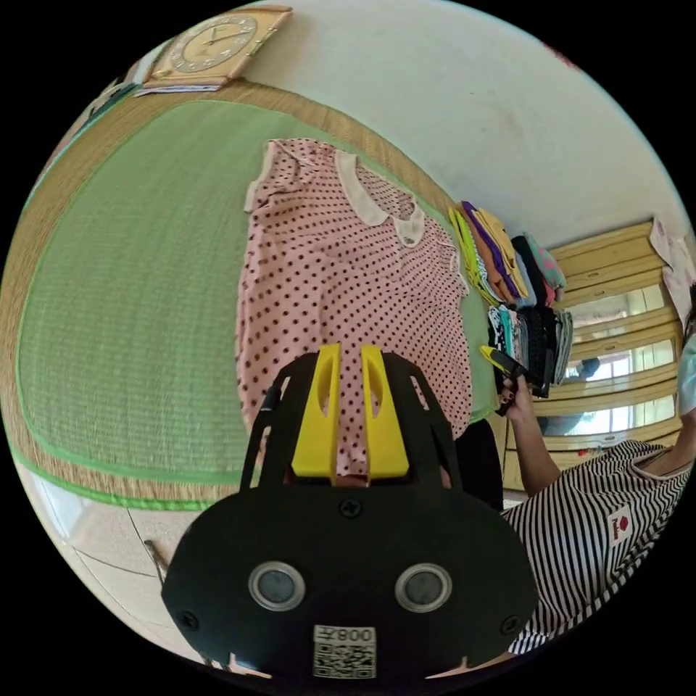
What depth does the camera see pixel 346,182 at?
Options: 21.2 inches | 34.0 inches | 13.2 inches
13.2 inches
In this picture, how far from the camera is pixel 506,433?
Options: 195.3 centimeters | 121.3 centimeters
121.3 centimeters
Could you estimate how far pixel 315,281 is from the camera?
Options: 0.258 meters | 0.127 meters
0.258 meters
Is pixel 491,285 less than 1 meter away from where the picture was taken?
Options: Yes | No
Yes
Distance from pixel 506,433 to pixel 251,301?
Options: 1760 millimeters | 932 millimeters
1760 millimeters
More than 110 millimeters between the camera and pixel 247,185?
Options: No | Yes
Yes
